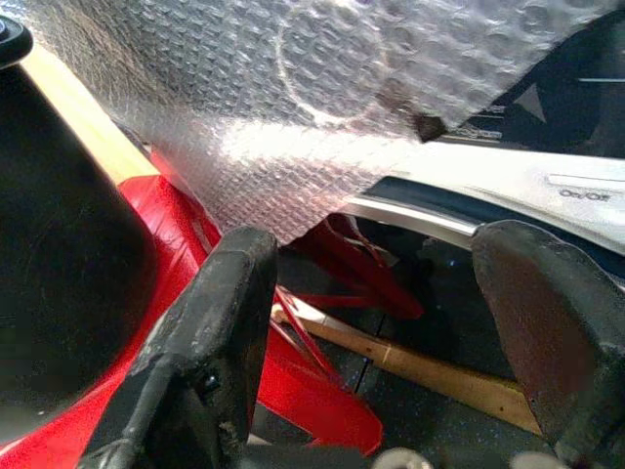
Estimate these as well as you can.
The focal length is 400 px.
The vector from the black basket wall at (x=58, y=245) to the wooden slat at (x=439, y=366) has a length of 0.654 metres.
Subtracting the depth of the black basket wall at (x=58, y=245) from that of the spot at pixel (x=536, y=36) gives -0.168 metres.
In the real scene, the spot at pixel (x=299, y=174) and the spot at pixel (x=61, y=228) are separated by 0.171 metres, point to point.
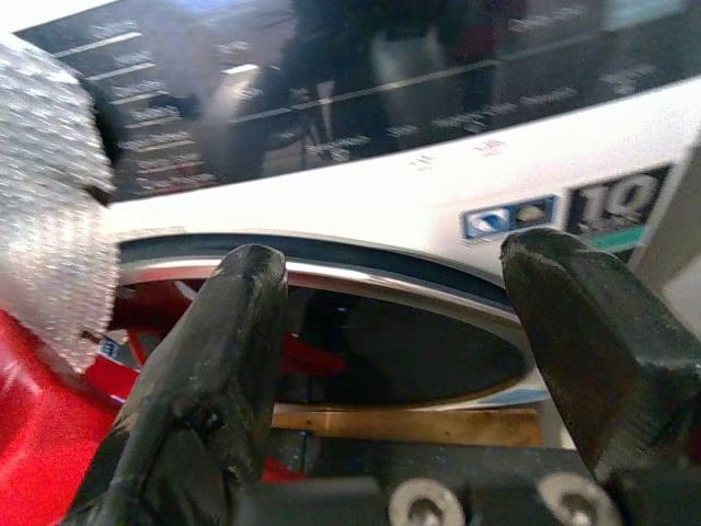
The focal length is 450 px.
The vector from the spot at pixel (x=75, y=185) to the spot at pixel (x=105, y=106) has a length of 0.056 metres.
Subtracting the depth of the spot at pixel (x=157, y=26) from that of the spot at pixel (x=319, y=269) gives 0.082 metres.
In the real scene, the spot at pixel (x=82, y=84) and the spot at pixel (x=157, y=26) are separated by 0.045 metres, point to point.
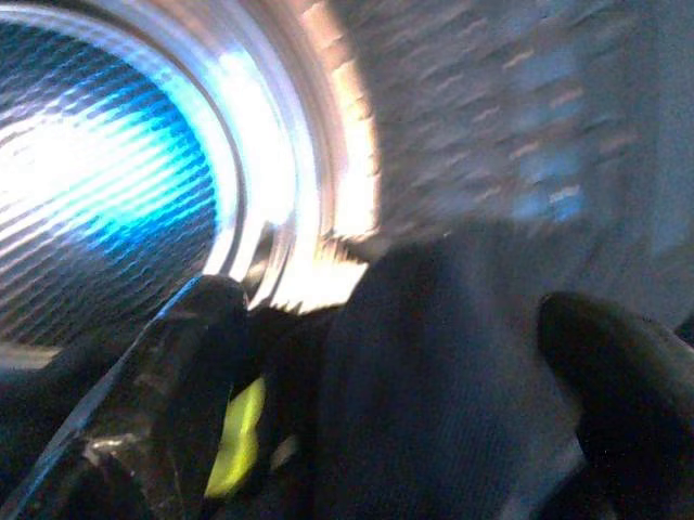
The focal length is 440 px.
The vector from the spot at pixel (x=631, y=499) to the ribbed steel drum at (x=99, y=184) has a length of 0.481 metres.
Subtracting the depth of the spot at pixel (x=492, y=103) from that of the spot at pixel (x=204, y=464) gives -0.250 metres.
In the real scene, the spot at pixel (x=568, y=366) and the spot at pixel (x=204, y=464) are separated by 0.070 metres, point to point.
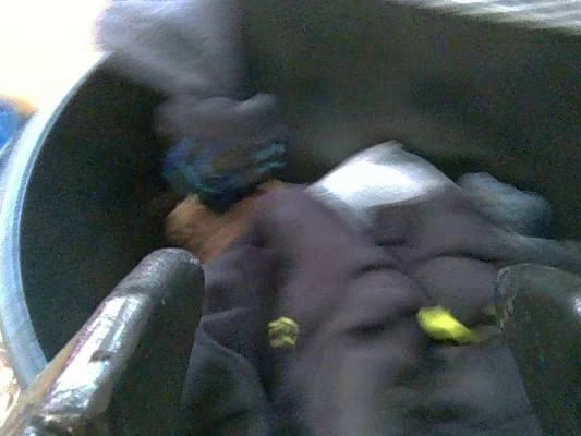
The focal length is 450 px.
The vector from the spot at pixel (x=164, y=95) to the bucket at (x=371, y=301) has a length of 0.164 metres.
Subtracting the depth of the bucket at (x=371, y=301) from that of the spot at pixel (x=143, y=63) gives 0.049 metres.
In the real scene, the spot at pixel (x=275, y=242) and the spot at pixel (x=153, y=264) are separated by 0.163 metres, point to point.
